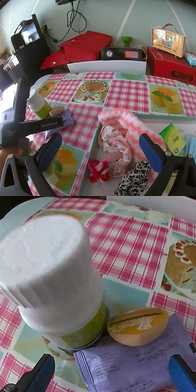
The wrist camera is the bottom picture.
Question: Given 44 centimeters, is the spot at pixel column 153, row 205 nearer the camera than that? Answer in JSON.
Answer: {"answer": true}

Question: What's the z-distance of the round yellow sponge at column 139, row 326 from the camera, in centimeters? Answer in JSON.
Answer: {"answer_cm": 10.8}

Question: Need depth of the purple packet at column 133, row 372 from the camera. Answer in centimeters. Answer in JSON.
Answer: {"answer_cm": 10.6}

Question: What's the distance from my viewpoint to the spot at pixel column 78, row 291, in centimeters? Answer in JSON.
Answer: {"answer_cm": 7.3}

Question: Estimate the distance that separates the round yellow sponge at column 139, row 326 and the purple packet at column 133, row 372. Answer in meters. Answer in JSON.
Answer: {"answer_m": 0.038}

